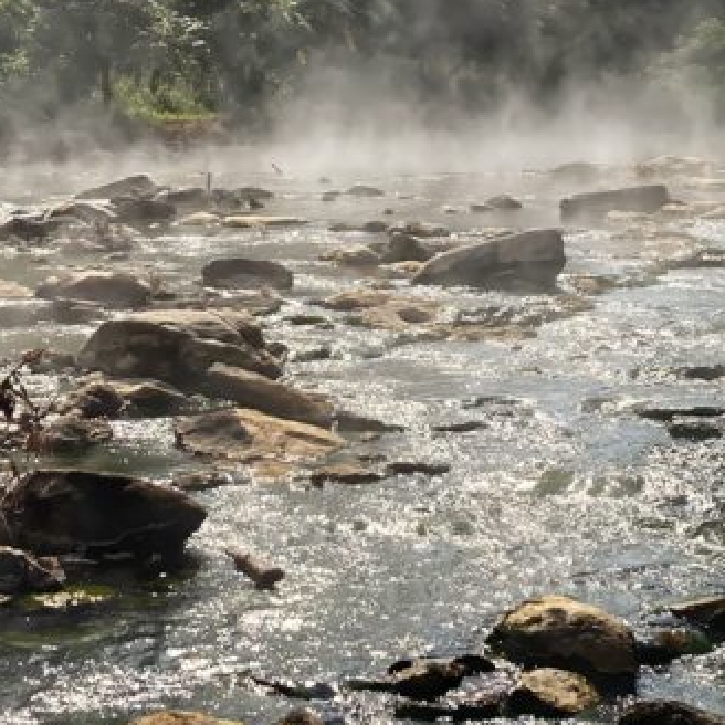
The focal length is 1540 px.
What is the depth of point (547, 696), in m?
5.035
